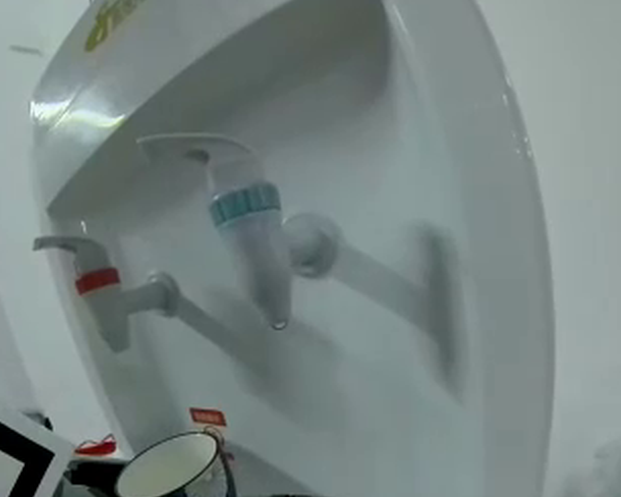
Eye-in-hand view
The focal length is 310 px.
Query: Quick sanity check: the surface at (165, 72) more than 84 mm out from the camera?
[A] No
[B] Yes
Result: B
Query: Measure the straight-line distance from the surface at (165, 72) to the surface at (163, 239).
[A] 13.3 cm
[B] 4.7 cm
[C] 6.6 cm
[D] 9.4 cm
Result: D
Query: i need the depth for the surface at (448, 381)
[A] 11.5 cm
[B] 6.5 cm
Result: A
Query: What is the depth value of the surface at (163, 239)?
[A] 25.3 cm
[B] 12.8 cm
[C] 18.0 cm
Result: C
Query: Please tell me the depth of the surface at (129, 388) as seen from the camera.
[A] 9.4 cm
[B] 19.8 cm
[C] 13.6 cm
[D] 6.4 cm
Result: B
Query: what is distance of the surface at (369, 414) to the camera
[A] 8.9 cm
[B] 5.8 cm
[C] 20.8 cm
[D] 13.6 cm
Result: D
